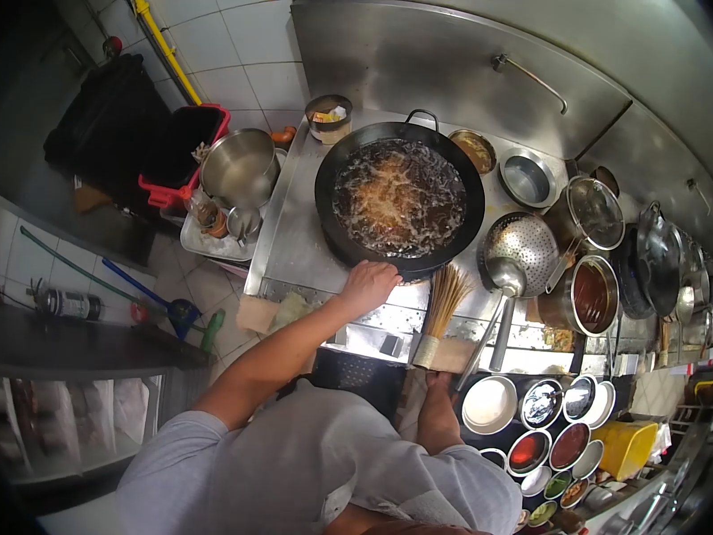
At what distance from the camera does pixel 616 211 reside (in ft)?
1.846

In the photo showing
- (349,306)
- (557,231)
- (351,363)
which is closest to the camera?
(349,306)

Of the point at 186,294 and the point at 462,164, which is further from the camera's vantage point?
the point at 186,294

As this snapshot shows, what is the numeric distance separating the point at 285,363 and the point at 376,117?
0.927 meters

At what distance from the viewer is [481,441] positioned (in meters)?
0.611

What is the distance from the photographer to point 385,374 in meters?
1.381

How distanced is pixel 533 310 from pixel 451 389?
0.367 metres

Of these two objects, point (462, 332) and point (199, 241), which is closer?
point (462, 332)

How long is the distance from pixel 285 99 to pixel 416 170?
0.732 meters

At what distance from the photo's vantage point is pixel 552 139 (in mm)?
814

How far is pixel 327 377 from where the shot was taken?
1341 millimetres

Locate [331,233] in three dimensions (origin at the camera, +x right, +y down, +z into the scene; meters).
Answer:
(-0.061, -0.082, 0.661)

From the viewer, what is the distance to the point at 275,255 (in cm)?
82.1

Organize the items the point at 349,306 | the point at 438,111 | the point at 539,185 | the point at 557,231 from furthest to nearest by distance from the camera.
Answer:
1. the point at 438,111
2. the point at 539,185
3. the point at 557,231
4. the point at 349,306

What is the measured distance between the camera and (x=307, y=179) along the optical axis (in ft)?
2.879

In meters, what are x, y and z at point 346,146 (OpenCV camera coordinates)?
(-0.026, -0.313, 0.664)

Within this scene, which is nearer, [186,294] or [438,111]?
[438,111]

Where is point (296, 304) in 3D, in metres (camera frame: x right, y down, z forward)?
(-0.160, 0.098, 0.715)

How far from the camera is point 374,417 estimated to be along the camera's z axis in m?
0.418

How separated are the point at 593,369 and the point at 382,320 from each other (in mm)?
819

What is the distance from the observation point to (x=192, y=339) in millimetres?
1360

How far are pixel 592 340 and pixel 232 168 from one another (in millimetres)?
1461

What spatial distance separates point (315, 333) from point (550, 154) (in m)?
1.114
